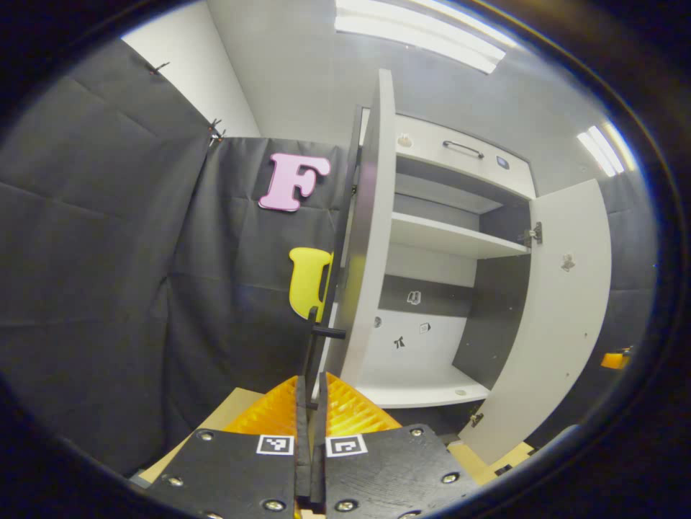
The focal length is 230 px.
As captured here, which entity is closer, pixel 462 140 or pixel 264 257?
pixel 462 140

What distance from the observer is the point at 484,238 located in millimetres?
199

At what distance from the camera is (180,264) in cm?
32.2

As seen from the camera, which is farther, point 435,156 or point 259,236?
point 259,236

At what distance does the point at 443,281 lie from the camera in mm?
314

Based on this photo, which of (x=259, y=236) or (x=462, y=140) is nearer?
(x=462, y=140)

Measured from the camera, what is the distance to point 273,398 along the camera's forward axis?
0.091 metres

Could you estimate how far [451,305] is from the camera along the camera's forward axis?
315 millimetres

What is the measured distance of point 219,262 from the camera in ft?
1.118

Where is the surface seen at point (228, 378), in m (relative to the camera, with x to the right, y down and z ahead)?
(-0.197, 0.241, 0.316)

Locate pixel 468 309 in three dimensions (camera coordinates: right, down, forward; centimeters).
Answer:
(19.7, 8.6, 31.8)

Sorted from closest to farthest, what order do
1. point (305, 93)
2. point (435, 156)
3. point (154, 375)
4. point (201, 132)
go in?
point (435, 156), point (154, 375), point (201, 132), point (305, 93)

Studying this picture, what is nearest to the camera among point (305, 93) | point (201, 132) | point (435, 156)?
point (435, 156)

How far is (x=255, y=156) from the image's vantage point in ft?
1.259

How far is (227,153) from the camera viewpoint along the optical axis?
37.4cm

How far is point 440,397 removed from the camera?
18.5 centimetres

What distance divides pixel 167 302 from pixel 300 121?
1053mm

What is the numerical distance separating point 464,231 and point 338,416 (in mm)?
195

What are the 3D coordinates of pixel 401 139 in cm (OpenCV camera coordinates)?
(6.1, -13.6, 20.0)

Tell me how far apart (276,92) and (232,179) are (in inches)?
29.63

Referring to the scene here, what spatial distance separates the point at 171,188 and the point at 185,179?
0.039m

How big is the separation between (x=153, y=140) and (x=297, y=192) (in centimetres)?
29.3

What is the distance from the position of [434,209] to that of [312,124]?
0.952m
